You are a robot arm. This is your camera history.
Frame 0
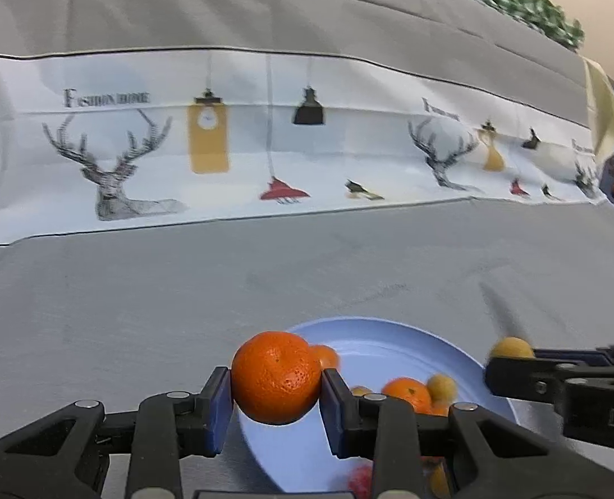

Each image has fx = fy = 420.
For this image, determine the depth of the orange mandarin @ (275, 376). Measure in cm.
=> Approximately 13.6 centimeters
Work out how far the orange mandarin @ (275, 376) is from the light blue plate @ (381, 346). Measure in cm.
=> Approximately 22.1 centimeters
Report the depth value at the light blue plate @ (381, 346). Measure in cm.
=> Approximately 34.2 centimeters
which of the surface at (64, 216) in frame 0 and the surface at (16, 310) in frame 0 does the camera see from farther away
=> The surface at (64, 216) in frame 0
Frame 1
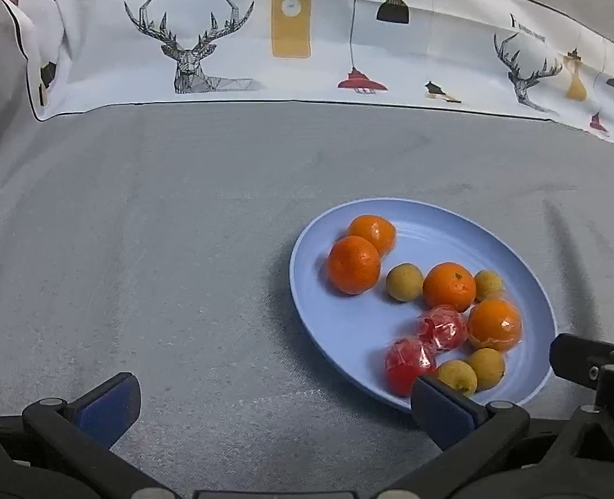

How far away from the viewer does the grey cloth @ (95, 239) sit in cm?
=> Approximately 29.2 centimeters
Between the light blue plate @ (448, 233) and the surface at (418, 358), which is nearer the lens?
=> The surface at (418, 358)
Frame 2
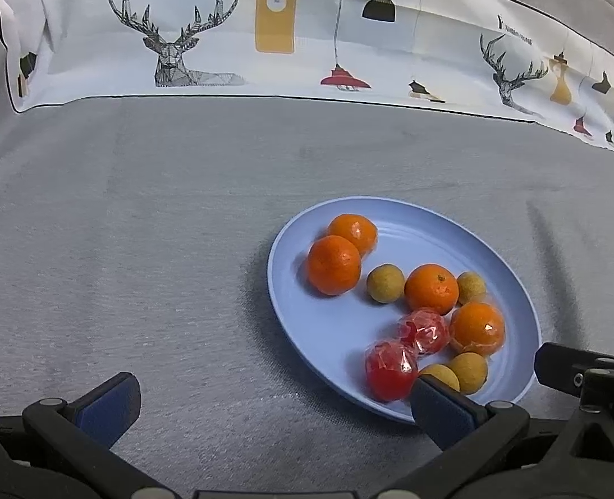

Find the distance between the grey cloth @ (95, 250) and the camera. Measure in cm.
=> Approximately 27.0 centimeters
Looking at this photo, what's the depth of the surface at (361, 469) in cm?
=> Approximately 19.5 centimeters
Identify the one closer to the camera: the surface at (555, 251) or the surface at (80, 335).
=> The surface at (80, 335)
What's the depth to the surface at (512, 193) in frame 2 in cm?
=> Approximately 46.2 centimeters
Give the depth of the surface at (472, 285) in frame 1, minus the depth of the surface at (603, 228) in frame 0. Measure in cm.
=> -53.7 centimeters
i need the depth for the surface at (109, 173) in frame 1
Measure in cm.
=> Approximately 35.9 centimeters
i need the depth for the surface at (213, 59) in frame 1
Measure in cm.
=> Approximately 56.5 centimeters
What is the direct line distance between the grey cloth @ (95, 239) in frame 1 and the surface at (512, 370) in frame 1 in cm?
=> Approximately 31.9 centimeters
